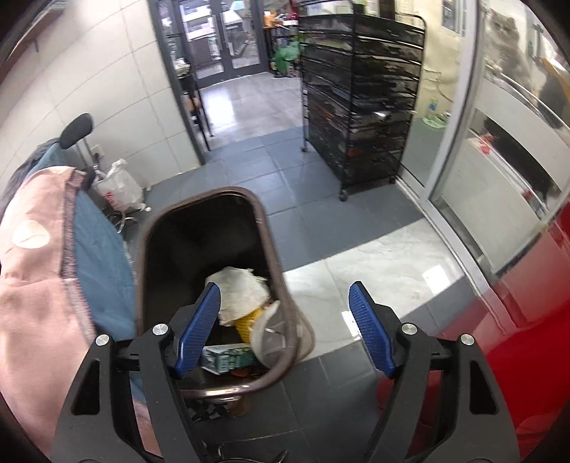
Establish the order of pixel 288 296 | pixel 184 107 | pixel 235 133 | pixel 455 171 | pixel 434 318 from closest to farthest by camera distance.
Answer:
1. pixel 288 296
2. pixel 434 318
3. pixel 455 171
4. pixel 184 107
5. pixel 235 133

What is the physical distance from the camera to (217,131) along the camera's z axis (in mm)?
1930

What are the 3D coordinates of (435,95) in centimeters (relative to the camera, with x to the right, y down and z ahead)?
(132.7, -120.0, 133.2)

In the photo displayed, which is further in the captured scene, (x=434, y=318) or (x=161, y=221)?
(x=434, y=318)

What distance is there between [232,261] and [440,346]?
18.76 inches

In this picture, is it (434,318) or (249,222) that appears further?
(434,318)

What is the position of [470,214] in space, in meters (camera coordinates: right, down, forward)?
(0.796, -0.070, 0.696)

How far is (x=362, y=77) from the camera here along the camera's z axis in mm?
578

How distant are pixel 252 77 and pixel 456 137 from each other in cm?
383.6

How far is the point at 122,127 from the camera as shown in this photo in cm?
90.5

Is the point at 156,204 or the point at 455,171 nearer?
the point at 455,171

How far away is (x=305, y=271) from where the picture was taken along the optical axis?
2.717 ft

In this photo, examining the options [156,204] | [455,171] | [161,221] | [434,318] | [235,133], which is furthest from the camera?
[235,133]

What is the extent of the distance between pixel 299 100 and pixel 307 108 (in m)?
1.46

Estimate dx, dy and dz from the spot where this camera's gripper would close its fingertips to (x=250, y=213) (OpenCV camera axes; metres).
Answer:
(-0.060, -0.065, 0.226)

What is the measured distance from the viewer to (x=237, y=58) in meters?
3.10

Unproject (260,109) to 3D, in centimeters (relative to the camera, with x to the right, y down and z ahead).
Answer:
(-28.1, -133.4, 215.0)

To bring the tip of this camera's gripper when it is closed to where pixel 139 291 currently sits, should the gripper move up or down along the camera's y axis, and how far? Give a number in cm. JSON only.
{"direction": "down", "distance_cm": 5.0}

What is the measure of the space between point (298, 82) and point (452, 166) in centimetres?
285.0

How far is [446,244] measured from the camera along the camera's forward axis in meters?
0.82

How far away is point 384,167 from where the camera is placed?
963 mm

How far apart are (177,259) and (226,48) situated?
431.1 cm

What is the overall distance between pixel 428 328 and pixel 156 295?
2.775 feet

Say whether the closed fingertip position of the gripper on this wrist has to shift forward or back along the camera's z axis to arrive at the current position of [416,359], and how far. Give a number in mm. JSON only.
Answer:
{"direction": "back", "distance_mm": 73}

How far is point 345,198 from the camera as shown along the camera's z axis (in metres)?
1.01

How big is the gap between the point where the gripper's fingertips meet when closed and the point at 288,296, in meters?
0.11

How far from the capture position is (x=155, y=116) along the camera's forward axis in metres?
0.96
